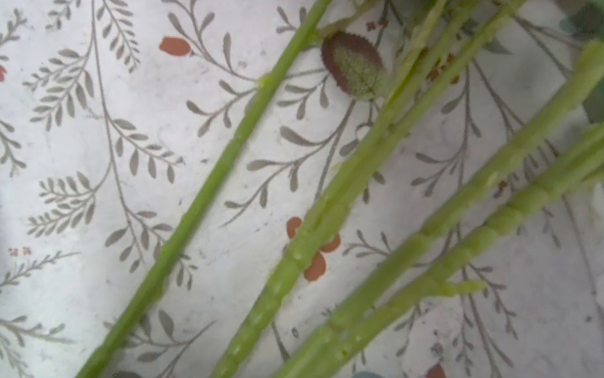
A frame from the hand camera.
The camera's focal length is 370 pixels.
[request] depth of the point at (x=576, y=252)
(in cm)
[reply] 12.7 centimetres
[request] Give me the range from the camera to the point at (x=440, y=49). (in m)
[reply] 0.138 metres
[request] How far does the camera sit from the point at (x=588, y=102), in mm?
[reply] 141 millimetres
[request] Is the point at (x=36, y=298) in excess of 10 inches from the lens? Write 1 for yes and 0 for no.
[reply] 0
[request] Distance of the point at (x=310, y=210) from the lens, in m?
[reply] 0.119 metres
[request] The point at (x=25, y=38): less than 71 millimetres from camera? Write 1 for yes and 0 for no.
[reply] 0
